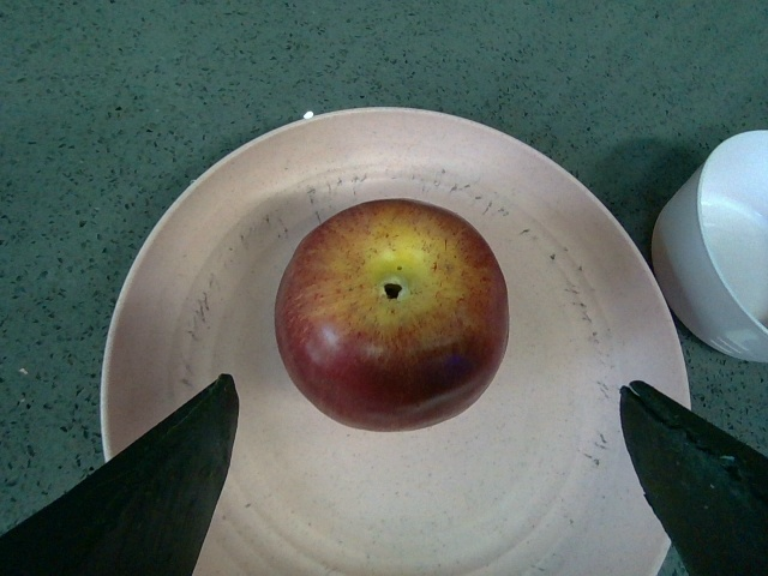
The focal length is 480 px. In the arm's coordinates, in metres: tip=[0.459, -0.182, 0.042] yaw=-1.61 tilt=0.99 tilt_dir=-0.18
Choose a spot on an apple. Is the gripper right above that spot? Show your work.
Apple: at (391, 313)
Going straight down, the gripper lands at: (382, 427)
Offset right in the picture ≈ -0.003 m
Offset up in the picture ≈ 0.027 m
Picture right, in the arm's axes = (cos(yaw), sin(yaw)) = (cos(-1.61), sin(-1.61)) = (-0.039, -0.999)
Picture up, in the arm's axes = (-sin(yaw), cos(yaw)) = (0.999, -0.039)
Move = offset right × picture right + offset up × picture up = -0.003 × (-0.039, -0.999) + 0.027 × (0.999, -0.039) = (0.027, 0.002) m
Target = tip + move = (0.459, -0.182) + (0.027, 0.002) = (0.486, -0.180) m
Distance to move = √(0.027² + 0.002²) = 0.027 m
Lined up (within 0.02 m)? 0.027 ≥ 0.02, so no
